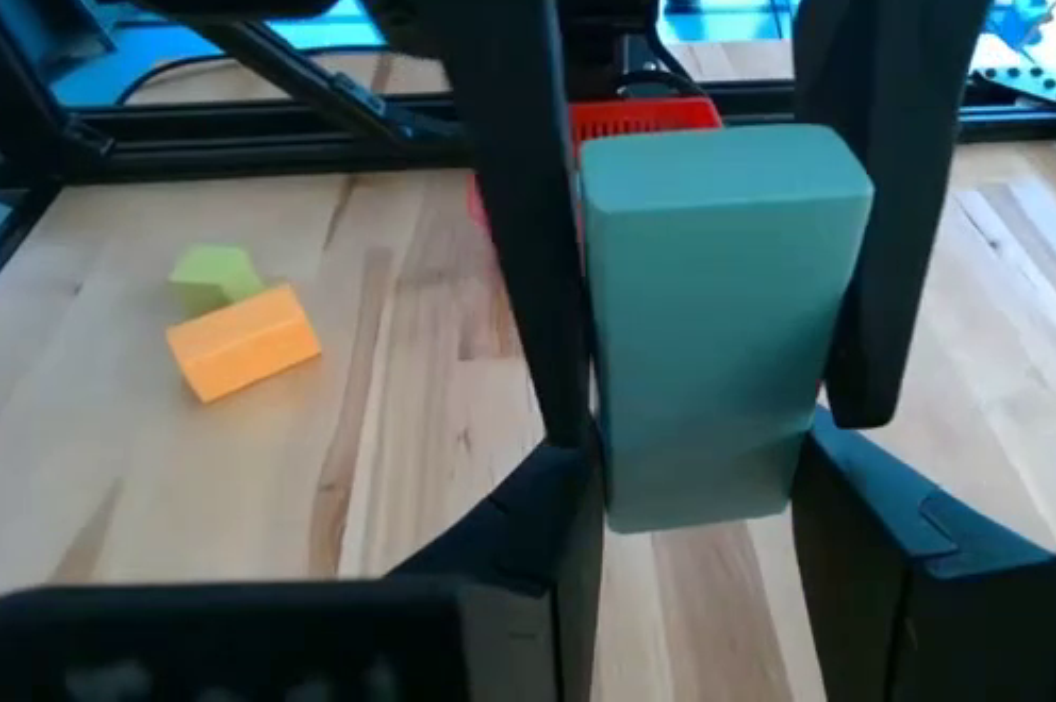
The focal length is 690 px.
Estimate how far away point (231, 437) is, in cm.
33.0
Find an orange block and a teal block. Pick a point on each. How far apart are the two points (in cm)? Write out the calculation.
Orange block: at (250, 339), depth ≈ 33.6 cm
Teal block: at (727, 211), depth ≈ 6.9 cm
Difference across the image ≈ 19.5 cm
Depth difference = 33.6 − 6.9 = 26.7 cm
Straight-line distance = √(difference across the image² + depth difference²) = √(19.5² + 26.7²) = 33.1 cm
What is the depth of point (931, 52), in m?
0.078
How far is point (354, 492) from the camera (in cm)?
31.2
